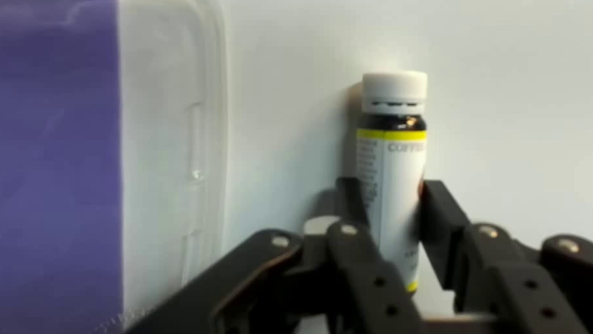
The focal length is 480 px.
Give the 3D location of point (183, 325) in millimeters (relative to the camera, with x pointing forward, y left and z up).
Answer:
(91, 21, -30)

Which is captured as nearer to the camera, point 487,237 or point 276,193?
point 487,237

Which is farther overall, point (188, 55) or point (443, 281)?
point (188, 55)

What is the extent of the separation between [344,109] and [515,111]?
7.0 cm

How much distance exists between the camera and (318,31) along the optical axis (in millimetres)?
172

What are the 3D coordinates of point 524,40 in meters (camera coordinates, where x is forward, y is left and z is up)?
(0.183, -0.089, 0.049)

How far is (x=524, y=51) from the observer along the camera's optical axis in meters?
0.18

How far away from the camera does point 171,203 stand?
0.591 ft

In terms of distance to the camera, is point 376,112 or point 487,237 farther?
point 376,112

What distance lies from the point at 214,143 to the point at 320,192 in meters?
0.04

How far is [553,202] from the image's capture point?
0.20 metres

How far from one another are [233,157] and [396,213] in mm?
63

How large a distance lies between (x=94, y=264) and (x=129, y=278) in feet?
0.04

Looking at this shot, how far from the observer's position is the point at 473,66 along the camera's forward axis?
183mm

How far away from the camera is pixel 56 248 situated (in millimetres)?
178

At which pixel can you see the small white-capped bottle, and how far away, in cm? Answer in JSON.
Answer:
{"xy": [394, 179], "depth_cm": 15.8}

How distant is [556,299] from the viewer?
0.09 m

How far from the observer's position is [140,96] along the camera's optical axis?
6.65 inches
